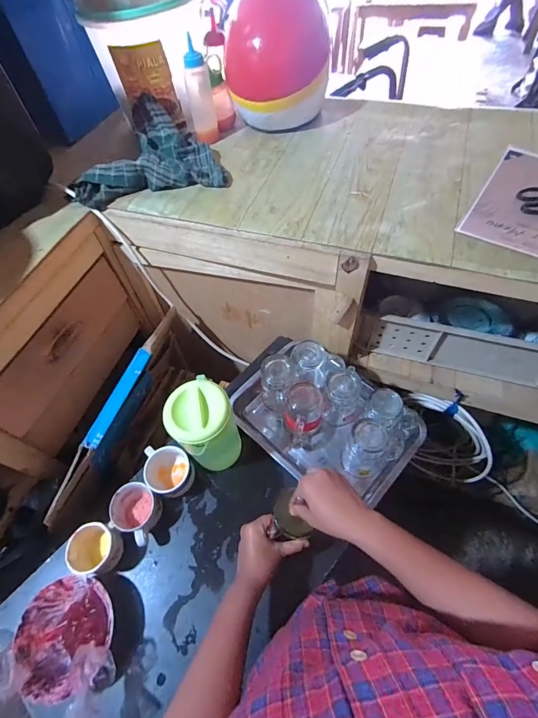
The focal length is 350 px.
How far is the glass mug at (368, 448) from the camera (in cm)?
64.2
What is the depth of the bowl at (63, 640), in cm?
54.1
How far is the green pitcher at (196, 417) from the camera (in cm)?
62.9
